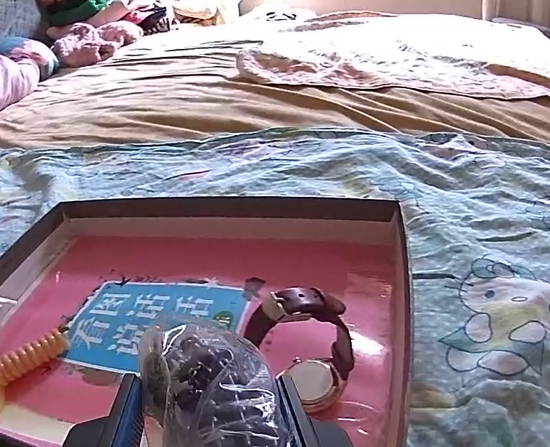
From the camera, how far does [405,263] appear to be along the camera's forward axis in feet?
0.835

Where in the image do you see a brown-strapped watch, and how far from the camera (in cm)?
[310, 343], 24.9 cm

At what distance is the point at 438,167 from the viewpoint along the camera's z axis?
0.431 m

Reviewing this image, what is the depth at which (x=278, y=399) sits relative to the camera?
3.78 inches

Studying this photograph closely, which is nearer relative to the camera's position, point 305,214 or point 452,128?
point 305,214

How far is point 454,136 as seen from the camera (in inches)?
19.08

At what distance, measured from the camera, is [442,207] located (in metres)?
0.360

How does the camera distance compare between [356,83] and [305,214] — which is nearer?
[305,214]

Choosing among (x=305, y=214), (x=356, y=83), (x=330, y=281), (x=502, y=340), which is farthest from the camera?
(x=356, y=83)

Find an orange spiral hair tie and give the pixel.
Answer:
(22,364)

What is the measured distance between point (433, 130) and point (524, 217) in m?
0.219

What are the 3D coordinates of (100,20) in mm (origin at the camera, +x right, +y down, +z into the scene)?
(-763, -971, 1762)

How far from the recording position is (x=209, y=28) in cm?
161.4

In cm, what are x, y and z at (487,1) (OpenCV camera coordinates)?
(129.1, -132.7, 211.7)

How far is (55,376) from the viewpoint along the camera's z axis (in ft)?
0.785

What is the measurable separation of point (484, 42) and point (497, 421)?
1.129m

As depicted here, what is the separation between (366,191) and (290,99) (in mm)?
311

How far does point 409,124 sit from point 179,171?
0.293m

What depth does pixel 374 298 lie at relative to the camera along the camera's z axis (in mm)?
278
